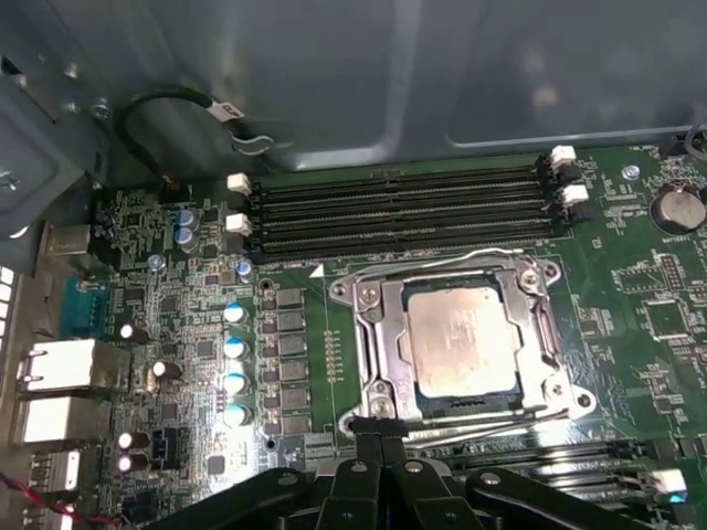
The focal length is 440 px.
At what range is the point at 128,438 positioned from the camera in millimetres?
164

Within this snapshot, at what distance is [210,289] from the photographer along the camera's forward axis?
197 millimetres

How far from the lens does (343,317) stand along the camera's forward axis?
0.627 ft

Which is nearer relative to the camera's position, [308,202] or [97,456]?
[97,456]

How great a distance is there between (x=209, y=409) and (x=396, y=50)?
0.516 feet

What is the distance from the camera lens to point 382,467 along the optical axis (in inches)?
4.64

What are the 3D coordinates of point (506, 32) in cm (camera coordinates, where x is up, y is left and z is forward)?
(8.4, -5.4, 15.2)

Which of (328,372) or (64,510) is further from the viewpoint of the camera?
(328,372)

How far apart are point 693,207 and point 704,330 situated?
5.7 cm

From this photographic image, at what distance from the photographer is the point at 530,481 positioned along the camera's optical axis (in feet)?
0.342

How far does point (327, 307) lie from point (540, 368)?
0.092 meters

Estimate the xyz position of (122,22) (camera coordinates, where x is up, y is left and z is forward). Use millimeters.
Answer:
(79, 73, 137)

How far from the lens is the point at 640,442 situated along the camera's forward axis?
0.167 meters

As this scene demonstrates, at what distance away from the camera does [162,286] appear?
0.649ft

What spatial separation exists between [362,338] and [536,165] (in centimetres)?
11.8

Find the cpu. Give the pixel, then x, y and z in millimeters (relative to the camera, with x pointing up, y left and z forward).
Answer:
(462, 337), at (-27, -45, 180)

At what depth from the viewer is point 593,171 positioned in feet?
0.705

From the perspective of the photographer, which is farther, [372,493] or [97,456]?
[97,456]
